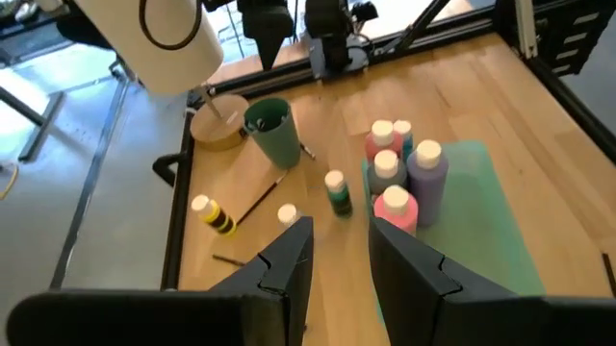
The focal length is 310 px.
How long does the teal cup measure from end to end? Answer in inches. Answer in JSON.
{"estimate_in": 5.0}
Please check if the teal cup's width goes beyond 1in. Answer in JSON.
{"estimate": true}
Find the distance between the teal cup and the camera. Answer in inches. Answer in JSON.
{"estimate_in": 21.8}
